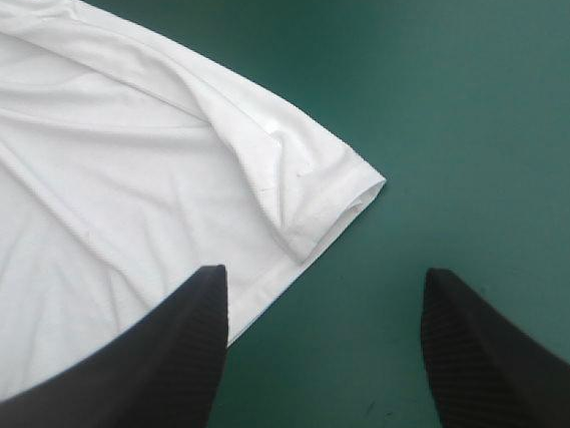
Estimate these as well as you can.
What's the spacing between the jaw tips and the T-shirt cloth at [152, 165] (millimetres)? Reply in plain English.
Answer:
Around 329 mm to the T-shirt cloth at [152, 165].
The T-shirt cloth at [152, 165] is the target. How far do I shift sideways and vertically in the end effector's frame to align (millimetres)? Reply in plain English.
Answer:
Move 142 mm to the left and 69 mm down.
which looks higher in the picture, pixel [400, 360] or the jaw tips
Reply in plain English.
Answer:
In the picture, the jaw tips appear higher than pixel [400, 360].
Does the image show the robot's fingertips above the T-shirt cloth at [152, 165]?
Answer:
No.
